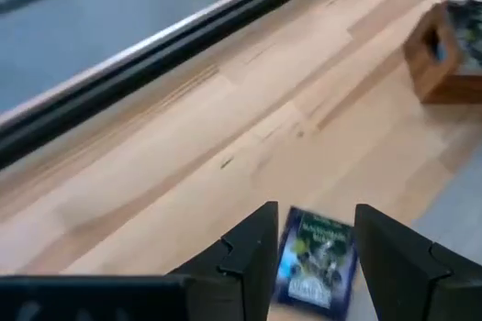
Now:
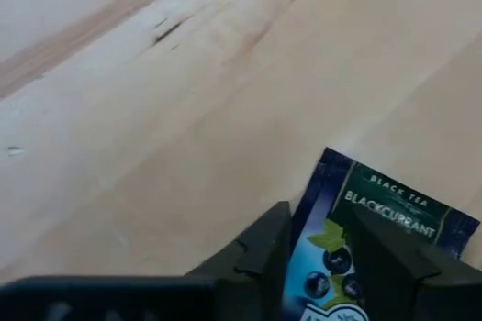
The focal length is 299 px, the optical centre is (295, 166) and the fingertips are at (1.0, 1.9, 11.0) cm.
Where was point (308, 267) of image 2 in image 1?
[290, 263]
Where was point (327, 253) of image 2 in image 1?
[298, 255]
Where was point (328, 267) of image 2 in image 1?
[300, 261]
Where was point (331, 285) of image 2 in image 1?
[302, 269]
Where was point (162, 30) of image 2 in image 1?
[225, 161]
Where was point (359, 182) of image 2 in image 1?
[308, 219]
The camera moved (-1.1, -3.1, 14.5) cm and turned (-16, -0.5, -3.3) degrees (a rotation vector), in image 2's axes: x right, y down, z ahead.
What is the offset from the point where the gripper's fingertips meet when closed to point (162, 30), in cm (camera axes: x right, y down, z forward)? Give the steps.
Same point in image 1: (225, 161)
Lens distortion: small
Corrected for the turn = (225, 161) rotated by (16, 0.5, 3.3) degrees = (227, 71)
Parallax in x = 227 - 162 = 65 px
Pixels from centre = 227 - 295 = -68 px
Depth = (focal length * move right - pixels from centre * move ahead) / parallax = (299 * (-1.1) - (-68) * 14.5) / 65 = (-328.9 - (-986)) / 65 = 657.1 / 65 = 10.1 cm
Right of the camera = (x - centre x) * depth / focal length = (162 - 295) * 10.1 / 299 = -4.5 cm
Down from the camera = (y - centre y) * depth / focal length = (30 - 166) * 10.1 / 299 = -4.6 cm
From the fingertips = (right, down, depth) - fingertips = (-4.5, -4.6, 10.1) - (1.0, 1.9, 11.0) = (-5.5, -6.5, -0.9) cm
Is that point where the fingertips would close? no
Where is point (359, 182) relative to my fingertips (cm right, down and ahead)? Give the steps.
Same point in image 1: (308, 219)
Lens distortion: small
Corrected for the turn = (308, 219) rotated by (16, 0.5, 3.3) degrees = (310, 136)
Parallax in x = 310 - 359 = -49 px
Pixels from centre = 310 - 295 = 15 px
Depth = (focal length * move right - pixels from centre * move ahead) / parallax = (299 * (-1.1) - 15 * 14.5) / (-49) = (-328.9 - 217.5) / (-49) = -546.4 / (-49) = 11.2 cm
Right of the camera = (x - centre x) * depth / focal length = (359 - 295) * 11.2 / 299 = 2.4 cm
Down from the camera = (y - centre y) * depth / focal length = (182 - 166) * 11.2 / 299 = 0.6 cm
From the fingertips = (right, down, depth) - fingertips = (2.4, 0.6, 11.2) - (1.0, 1.9, 11.0) = (1.4, -1.3, 0.2) cm
Is that point where the fingertips would close? maybe
